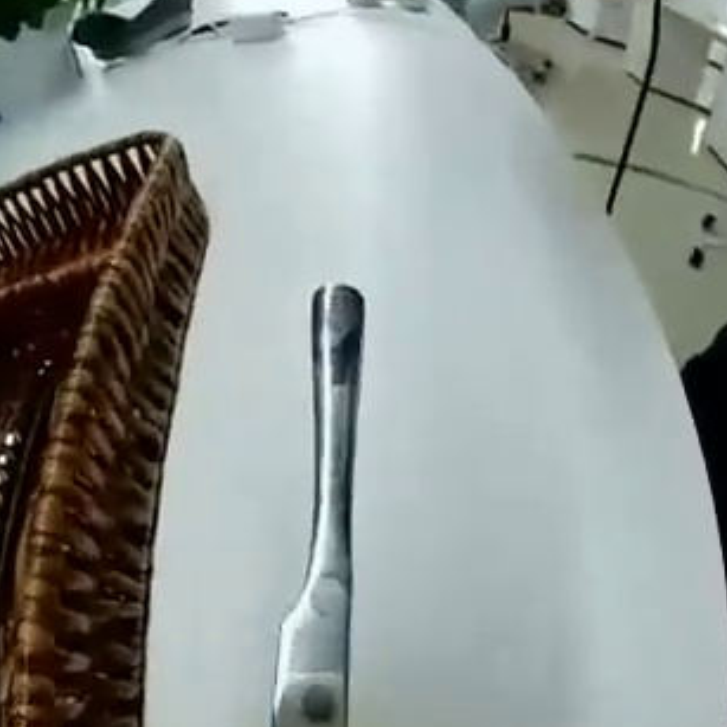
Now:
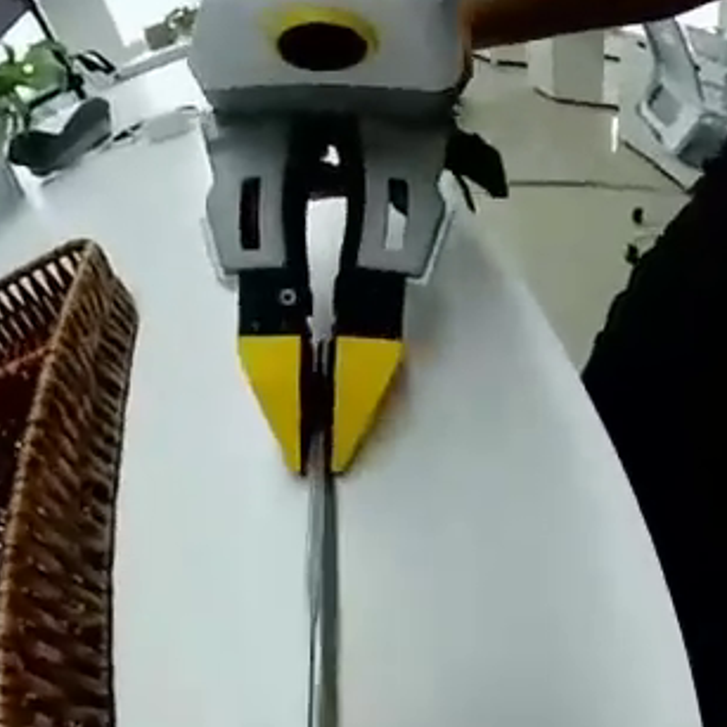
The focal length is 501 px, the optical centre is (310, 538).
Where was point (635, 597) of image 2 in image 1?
[707, 684]
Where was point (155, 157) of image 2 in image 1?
[238, 58]
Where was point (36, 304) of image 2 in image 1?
[90, 200]
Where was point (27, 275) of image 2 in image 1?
[83, 164]
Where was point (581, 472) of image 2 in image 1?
[686, 539]
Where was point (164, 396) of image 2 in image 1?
[235, 336]
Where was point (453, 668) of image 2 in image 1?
out of view
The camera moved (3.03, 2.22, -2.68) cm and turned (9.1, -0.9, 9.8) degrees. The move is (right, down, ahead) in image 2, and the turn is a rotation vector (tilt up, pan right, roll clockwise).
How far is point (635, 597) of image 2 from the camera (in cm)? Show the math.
Same point in image 1: (707, 684)
Lens distortion: too large to triangulate
Depth by eye ~ 13.2 cm
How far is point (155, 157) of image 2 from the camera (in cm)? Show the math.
Same point in image 1: (238, 58)
Lens distortion: too large to triangulate
Depth by eye ~ 40.0 cm
